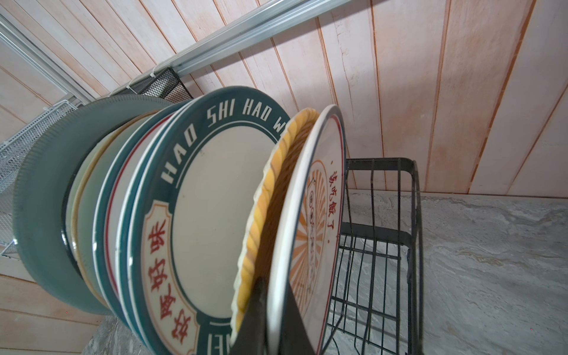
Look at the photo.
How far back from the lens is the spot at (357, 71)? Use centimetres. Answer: Its depth is about 30.1 centimetres.
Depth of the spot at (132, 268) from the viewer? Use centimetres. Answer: I'd estimate 9.7 centimetres.
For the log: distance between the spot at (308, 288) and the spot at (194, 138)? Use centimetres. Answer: They're about 12.4 centimetres apart.
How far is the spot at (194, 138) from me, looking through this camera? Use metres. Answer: I'd say 0.121 metres.
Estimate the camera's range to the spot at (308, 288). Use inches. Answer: Depth: 5.6 inches.
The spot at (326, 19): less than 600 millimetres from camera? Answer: Yes.
